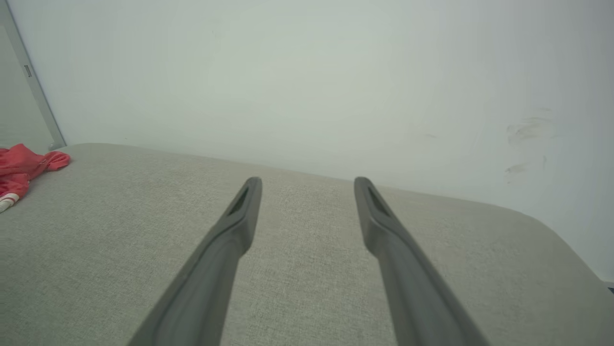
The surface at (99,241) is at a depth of 29.1 centimeters.
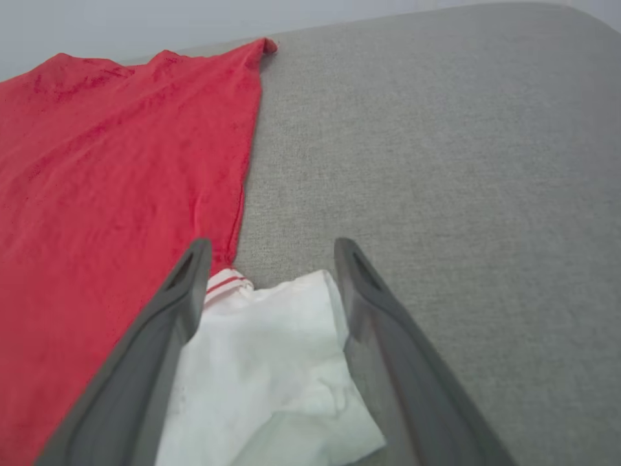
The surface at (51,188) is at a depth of 22.2 centimeters.
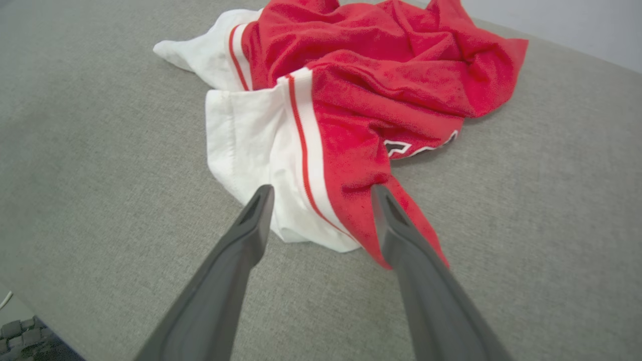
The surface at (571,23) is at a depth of 38.4 centimeters.
